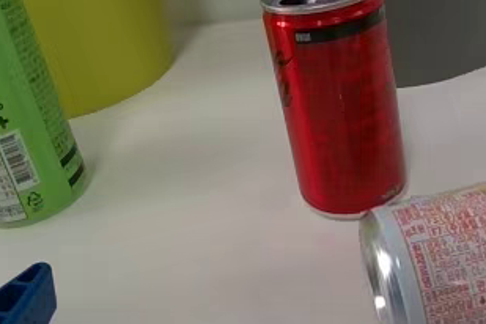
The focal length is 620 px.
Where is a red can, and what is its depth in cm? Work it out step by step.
Position in the image: (331, 51)
Edge pixels: (282, 101), (395, 86)
Span in pixels = sqrt((395 - 282)^2 + (101 - 86)^2) = 114 px
Physical span ≈ 5.0 cm
Distance = focal length * physical span / span in pixels = 620 * 5.0 / 114 = 27.2 cm
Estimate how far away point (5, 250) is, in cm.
31.7
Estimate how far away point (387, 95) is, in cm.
27.1
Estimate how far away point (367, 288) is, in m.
0.245
